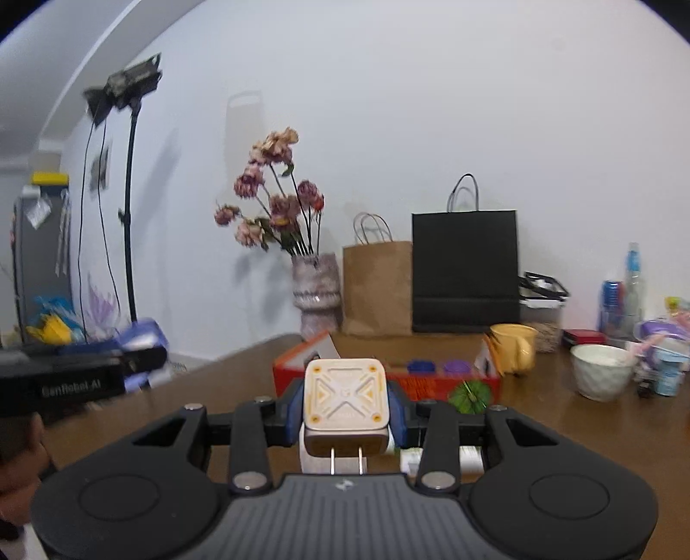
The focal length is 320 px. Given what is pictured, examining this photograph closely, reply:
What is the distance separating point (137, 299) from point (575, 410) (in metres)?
1.79

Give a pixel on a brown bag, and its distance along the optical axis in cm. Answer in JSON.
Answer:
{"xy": [377, 287], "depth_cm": 81.8}

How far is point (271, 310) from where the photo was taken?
106.1 cm

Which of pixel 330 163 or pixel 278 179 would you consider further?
pixel 278 179

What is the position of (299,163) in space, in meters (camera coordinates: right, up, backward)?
(-0.145, 0.461, -0.923)

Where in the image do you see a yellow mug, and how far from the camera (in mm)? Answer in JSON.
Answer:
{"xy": [513, 346], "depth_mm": 534}

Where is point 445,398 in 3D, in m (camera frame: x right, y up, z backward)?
(0.128, -0.113, -0.391)

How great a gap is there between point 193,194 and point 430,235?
0.97m

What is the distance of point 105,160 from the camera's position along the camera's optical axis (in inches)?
57.92

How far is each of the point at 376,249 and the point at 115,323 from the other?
169.6 cm

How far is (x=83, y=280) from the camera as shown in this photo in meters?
1.78

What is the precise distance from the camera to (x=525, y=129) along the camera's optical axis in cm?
63.8

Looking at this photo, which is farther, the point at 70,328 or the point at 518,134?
the point at 70,328

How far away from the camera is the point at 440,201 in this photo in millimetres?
776

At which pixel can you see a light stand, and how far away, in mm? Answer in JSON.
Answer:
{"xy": [128, 194], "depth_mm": 839}

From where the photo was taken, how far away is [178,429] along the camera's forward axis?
7.9 cm

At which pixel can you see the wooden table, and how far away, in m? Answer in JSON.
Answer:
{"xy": [583, 421], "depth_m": 0.331}

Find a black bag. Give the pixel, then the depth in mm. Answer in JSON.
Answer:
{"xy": [465, 269], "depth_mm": 679}

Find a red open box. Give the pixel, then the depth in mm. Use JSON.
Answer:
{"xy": [424, 388], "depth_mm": 398}

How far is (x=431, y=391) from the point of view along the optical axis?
0.40 metres

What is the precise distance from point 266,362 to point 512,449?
26.87 inches

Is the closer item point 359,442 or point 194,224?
point 359,442

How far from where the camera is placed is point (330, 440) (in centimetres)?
11.4
